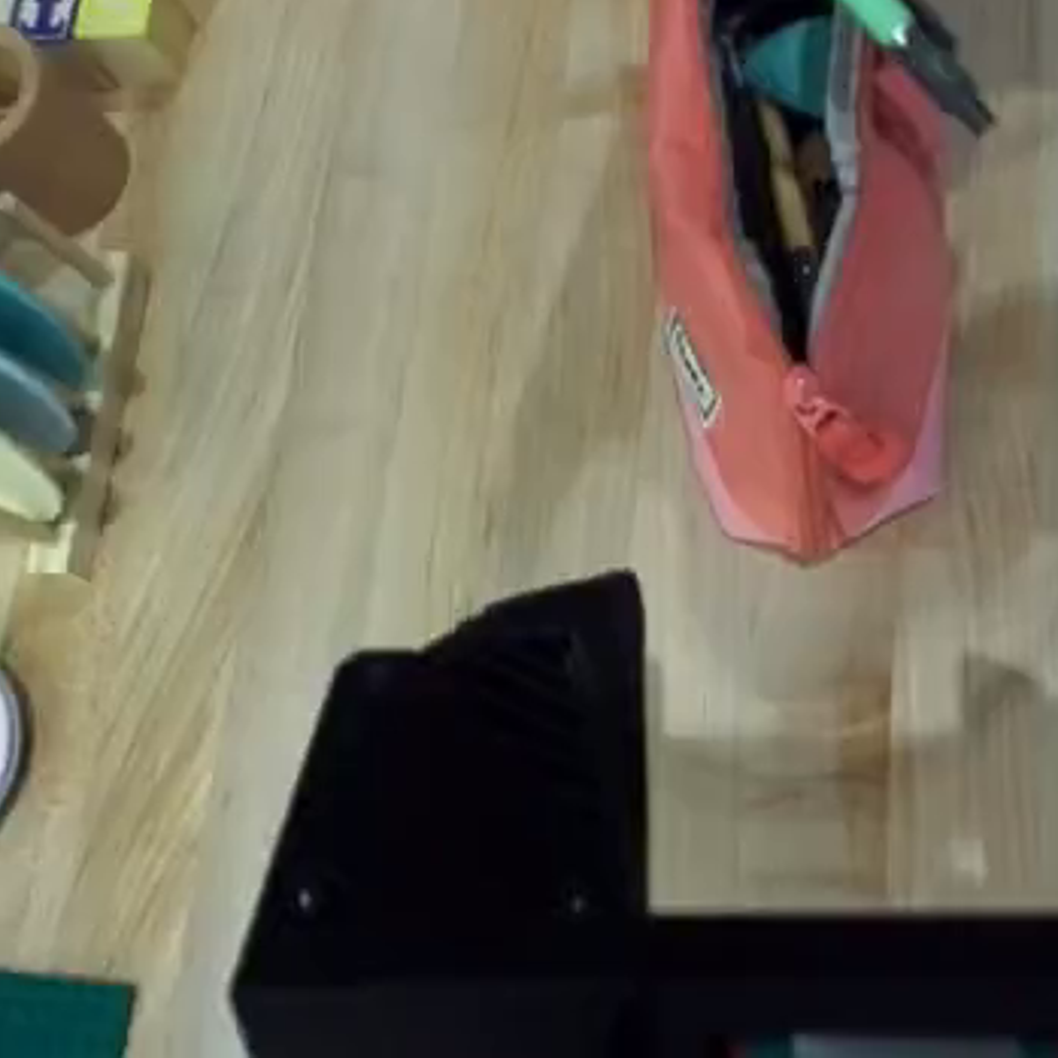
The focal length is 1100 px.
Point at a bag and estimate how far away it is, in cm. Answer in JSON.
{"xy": [807, 359], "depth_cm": 30.2}
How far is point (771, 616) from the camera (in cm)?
37.4
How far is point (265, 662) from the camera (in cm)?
39.1
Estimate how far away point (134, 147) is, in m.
0.455
